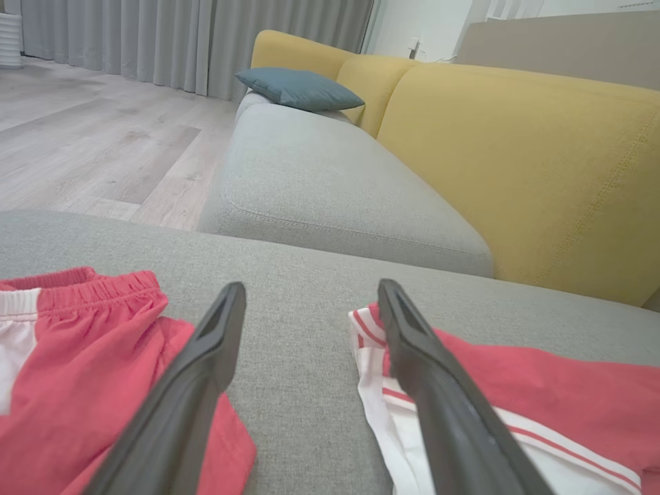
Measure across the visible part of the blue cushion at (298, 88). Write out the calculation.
Physical size ≈ 65.7 cm
Opposite edges: (235, 74), (364, 104)
Size in pixels = √((364 - 235)² + (104 - 74)²) = 132 px
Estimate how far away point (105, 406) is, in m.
0.137
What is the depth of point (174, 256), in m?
0.313
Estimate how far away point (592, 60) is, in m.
0.880
